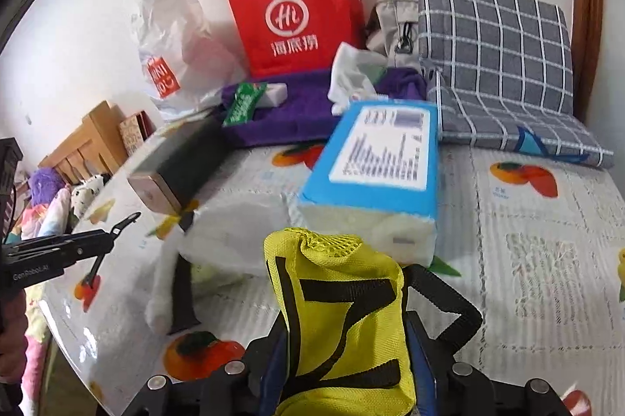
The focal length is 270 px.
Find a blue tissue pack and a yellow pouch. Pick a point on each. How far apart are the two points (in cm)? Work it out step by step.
Blue tissue pack: pixel (370, 186), depth ≈ 16.6 cm
Yellow pouch: pixel (339, 293), depth ≈ 11.5 cm
Difference in the image plane ≈ 6.1 cm
Depth difference = 16.6 - 11.5 = 5.1 cm
Total distance = √(difference in the image plane² + depth difference²) = √(6.1² + 5.1²) = 8.0 cm
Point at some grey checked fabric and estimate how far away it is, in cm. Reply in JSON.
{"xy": [497, 52], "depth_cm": 27.9}
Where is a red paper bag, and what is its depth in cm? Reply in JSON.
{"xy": [300, 34], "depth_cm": 37.2}
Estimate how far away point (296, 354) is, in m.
0.097
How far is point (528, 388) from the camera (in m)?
0.062
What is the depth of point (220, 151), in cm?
31.2
